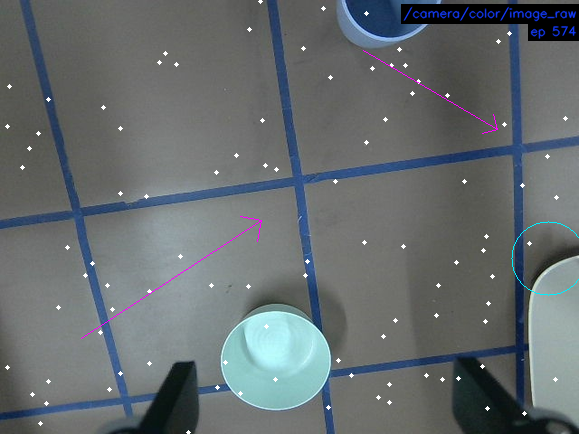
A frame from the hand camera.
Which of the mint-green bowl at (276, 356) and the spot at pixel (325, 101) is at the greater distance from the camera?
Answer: the mint-green bowl at (276, 356)
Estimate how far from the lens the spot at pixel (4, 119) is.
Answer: 437 mm
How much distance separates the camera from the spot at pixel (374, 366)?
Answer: 504 mm
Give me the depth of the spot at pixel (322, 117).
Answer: 437 mm
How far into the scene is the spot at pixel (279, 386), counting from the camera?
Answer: 490 mm
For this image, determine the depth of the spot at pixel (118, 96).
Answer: 431 mm
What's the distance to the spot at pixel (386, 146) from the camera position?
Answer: 444 mm
